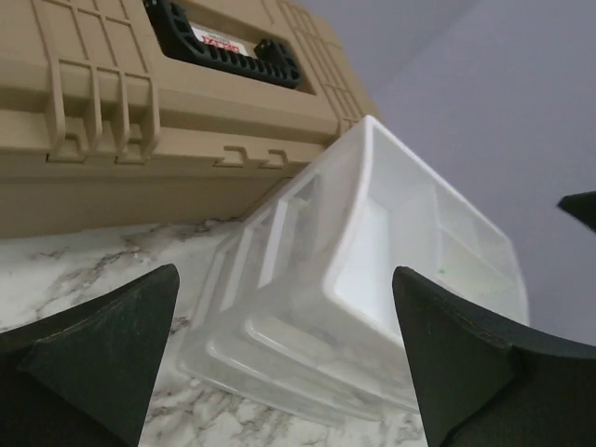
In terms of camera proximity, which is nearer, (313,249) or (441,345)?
(441,345)

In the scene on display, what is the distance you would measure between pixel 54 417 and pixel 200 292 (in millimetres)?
366

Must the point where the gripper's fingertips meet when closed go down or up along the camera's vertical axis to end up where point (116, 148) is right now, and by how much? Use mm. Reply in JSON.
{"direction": "up", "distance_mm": 70}

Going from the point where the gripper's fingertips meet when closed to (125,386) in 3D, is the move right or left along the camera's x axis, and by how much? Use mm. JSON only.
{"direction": "left", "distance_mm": 45}

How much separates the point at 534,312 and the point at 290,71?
0.664 metres

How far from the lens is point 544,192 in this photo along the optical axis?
0.667 metres

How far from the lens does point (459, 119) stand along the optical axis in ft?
2.445

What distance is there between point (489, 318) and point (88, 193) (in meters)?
0.316

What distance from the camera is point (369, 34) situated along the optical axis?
0.641m

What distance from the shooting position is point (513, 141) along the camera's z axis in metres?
0.688

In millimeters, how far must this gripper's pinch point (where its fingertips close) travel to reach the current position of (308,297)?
98

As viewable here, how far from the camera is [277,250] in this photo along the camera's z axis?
324mm

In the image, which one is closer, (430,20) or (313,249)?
(313,249)

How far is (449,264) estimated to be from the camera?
354mm

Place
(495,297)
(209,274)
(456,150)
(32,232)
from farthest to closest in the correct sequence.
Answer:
(456,150)
(209,274)
(495,297)
(32,232)

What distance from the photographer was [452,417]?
0.093 m

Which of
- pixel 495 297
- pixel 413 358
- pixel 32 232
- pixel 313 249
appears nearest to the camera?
pixel 413 358

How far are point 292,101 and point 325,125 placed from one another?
0.047 meters

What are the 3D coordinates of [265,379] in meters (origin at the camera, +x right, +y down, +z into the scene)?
(-0.034, 0.147, 0.353)

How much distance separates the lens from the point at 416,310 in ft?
0.396

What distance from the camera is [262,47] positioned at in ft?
1.221

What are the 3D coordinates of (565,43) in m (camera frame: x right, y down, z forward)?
(0.452, -0.316, 0.617)

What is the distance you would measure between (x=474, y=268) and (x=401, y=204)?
0.097m

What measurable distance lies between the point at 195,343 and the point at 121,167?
18.4 centimetres

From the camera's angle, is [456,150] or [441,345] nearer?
[441,345]

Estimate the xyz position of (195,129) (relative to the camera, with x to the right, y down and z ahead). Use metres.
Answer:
(-0.082, -0.076, 0.281)

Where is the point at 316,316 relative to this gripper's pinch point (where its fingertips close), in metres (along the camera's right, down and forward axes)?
(0.017, 0.043, 0.107)
